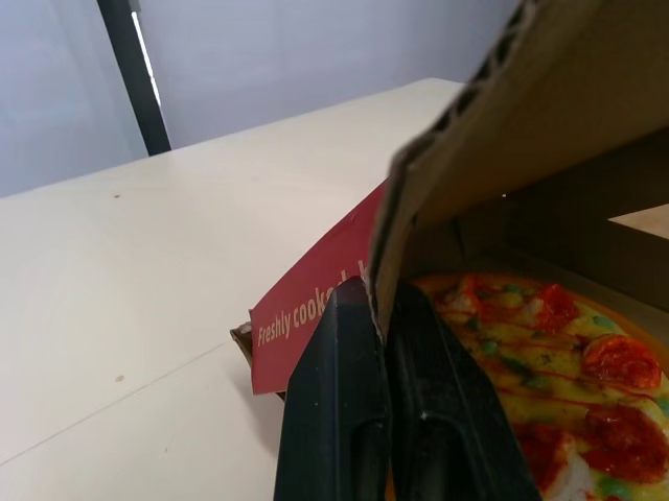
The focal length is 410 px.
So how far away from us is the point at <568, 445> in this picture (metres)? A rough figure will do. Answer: 0.17 metres
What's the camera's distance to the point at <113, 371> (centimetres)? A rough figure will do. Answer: 25 centimetres
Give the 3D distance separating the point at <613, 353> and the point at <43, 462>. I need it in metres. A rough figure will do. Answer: 0.29 metres
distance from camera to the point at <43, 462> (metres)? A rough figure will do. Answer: 0.21 metres
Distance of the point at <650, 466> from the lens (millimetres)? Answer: 157 millimetres
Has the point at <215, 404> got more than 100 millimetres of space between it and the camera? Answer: Yes
